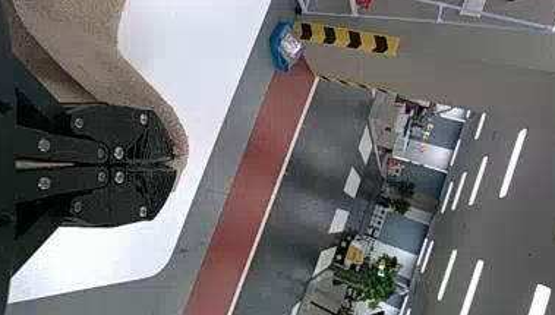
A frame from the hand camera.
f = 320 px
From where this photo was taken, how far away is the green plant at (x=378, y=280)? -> 8.448 metres
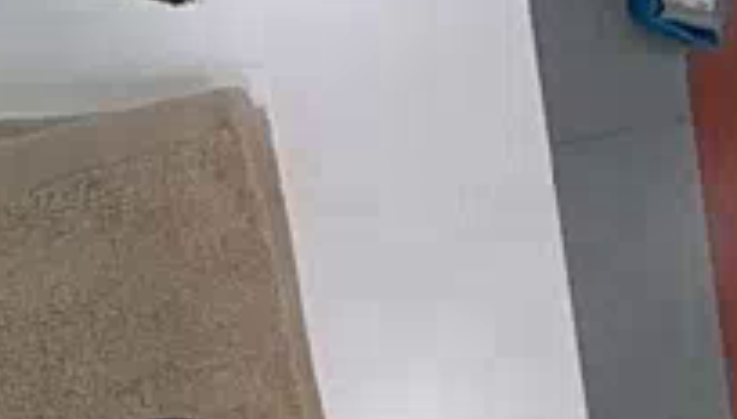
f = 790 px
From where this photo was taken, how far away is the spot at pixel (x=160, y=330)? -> 0.288 metres
